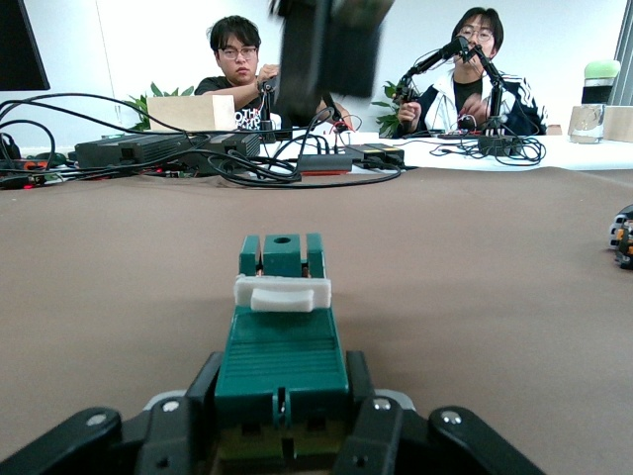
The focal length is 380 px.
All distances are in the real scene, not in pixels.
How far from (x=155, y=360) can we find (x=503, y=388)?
15.9 centimetres

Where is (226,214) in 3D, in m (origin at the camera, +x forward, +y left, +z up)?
(0.424, 0.103, 0.031)

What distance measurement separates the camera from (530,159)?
79.0 cm

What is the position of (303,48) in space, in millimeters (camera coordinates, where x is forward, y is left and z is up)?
(231, 10, 117)

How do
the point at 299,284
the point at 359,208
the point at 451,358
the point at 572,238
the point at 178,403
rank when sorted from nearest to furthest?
the point at 178,403, the point at 299,284, the point at 451,358, the point at 572,238, the point at 359,208

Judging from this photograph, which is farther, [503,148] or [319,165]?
[503,148]

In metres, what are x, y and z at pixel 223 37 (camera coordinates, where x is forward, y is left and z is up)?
(1.426, 0.361, 0.767)

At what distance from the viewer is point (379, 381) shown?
16.8cm

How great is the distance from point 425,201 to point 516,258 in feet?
0.588

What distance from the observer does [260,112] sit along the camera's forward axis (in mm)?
1432

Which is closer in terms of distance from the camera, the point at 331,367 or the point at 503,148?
the point at 331,367

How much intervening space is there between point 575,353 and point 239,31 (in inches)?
61.15

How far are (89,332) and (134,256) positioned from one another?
0.114m

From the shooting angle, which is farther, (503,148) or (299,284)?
(503,148)

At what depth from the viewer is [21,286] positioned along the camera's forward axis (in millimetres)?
263

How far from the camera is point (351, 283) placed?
257mm

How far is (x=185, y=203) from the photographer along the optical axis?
470 mm

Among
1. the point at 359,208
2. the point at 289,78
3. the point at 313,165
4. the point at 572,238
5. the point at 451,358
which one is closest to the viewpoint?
the point at 451,358

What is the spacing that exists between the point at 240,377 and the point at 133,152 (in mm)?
643

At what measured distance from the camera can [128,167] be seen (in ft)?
2.008

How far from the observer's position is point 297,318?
15.9 centimetres

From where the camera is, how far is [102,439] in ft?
0.334

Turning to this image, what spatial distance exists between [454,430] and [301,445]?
52 mm
